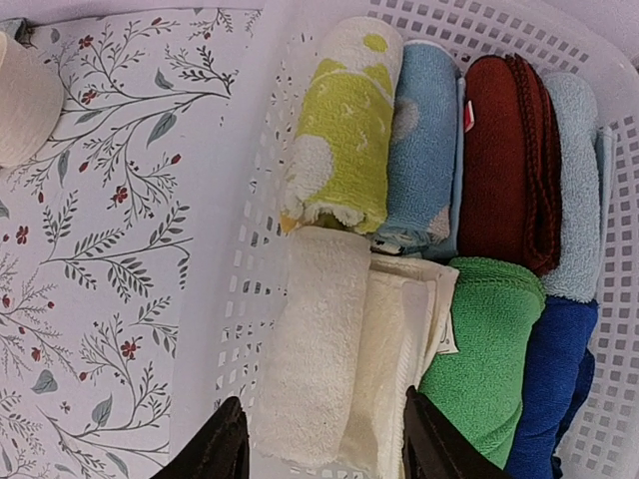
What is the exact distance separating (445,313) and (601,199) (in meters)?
0.140

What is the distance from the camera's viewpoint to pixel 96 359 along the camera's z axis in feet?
0.665

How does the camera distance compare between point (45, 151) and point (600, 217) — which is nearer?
point (600, 217)

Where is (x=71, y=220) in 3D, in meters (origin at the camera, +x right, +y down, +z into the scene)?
(-0.195, -0.013, 0.216)

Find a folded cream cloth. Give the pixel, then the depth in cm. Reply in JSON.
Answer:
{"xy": [399, 349], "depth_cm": 15.9}

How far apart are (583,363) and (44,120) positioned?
445mm

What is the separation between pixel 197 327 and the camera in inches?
4.46

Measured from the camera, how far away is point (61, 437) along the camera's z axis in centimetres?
18.8

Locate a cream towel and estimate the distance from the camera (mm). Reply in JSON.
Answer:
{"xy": [315, 340], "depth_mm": 161}

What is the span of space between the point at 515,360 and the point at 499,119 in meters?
0.134

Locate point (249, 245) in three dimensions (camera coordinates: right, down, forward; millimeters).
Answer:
(-30, 4, 141)

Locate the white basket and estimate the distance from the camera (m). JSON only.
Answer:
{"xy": [241, 250], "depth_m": 0.134}

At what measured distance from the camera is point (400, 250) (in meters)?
0.206

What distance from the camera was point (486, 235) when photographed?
0.560 ft

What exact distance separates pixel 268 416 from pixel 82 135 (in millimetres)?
256

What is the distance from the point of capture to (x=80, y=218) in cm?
21.7

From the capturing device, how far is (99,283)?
0.212 m

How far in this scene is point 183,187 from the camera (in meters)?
0.227

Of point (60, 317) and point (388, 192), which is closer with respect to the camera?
point (388, 192)

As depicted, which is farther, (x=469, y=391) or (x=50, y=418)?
(x=50, y=418)
